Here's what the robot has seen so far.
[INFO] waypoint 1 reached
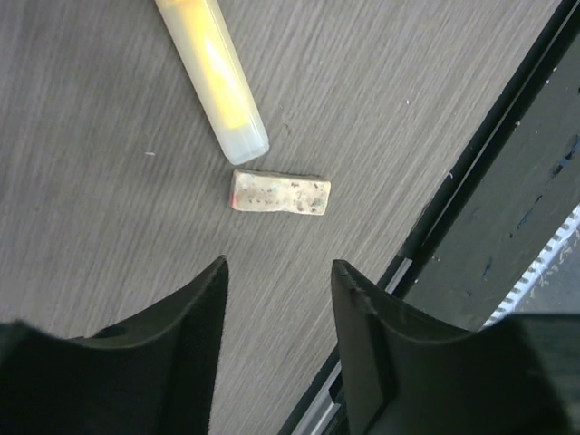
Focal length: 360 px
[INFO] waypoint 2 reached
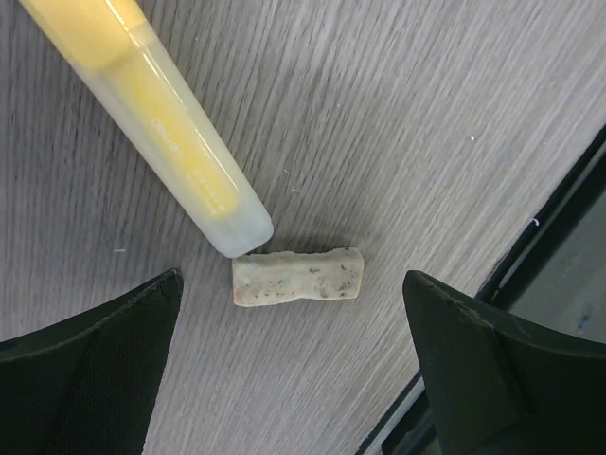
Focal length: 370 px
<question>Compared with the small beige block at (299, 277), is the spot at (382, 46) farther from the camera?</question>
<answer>No</answer>
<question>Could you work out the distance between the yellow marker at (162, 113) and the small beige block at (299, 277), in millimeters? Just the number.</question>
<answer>79</answer>
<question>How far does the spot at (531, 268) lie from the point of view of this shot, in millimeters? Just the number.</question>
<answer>202</answer>
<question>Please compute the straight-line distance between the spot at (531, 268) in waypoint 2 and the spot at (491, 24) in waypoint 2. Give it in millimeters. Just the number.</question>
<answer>134</answer>
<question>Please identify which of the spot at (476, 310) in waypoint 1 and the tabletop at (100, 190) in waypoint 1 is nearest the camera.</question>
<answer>tabletop at (100, 190) in waypoint 1</answer>
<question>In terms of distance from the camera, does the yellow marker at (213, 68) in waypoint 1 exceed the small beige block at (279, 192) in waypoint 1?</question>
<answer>No</answer>
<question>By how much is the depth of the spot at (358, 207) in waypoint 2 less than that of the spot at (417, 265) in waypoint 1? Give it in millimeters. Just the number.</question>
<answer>119</answer>
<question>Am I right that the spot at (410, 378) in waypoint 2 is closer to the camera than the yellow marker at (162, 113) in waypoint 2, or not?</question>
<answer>No</answer>
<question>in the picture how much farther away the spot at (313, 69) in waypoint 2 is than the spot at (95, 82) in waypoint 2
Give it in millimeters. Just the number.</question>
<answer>23</answer>
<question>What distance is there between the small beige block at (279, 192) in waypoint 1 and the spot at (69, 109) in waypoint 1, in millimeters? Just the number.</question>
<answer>104</answer>
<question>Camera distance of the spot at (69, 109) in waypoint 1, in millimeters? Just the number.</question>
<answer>156</answer>
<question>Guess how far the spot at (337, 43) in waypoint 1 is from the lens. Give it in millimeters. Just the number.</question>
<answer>178</answer>
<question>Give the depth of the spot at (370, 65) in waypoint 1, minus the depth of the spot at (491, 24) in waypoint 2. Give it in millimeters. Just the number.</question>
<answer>63</answer>
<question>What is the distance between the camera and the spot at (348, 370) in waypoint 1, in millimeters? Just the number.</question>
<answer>109</answer>
